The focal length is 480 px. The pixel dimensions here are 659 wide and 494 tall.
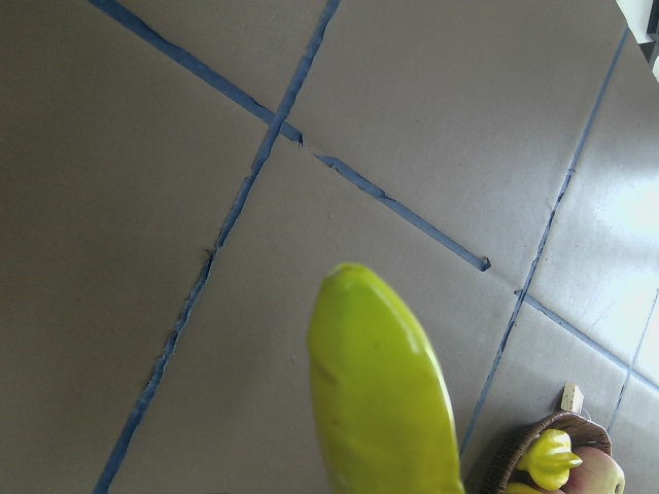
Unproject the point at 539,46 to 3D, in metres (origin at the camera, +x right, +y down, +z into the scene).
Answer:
(0.234, -0.228, 0.536)

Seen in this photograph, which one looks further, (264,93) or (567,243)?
(567,243)

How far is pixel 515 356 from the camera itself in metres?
0.61

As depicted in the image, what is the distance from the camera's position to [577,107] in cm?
60.1

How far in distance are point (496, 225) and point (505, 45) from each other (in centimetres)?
19.2

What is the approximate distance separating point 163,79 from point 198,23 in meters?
0.05

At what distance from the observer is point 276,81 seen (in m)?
0.36

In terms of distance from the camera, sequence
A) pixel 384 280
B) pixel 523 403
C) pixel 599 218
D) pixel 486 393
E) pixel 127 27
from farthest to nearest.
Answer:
pixel 599 218 > pixel 523 403 > pixel 486 393 > pixel 384 280 > pixel 127 27

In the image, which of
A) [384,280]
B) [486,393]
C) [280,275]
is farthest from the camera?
[486,393]

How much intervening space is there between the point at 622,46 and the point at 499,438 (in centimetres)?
55.0

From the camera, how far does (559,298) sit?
651 mm

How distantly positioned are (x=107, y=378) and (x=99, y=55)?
0.21 m

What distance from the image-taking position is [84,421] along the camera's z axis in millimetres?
316

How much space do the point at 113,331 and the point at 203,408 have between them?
0.09 m

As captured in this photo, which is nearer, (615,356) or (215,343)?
(215,343)

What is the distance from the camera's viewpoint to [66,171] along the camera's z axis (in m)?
0.29

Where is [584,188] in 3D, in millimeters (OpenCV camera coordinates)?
(342, -82, 643)

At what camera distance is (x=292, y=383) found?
411 mm

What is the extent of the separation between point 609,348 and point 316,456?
566 mm

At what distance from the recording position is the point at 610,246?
0.71 meters

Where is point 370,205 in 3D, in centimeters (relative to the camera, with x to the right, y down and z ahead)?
(3.6, -4.0, 43.0)

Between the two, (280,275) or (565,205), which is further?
(565,205)

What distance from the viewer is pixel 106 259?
308 millimetres
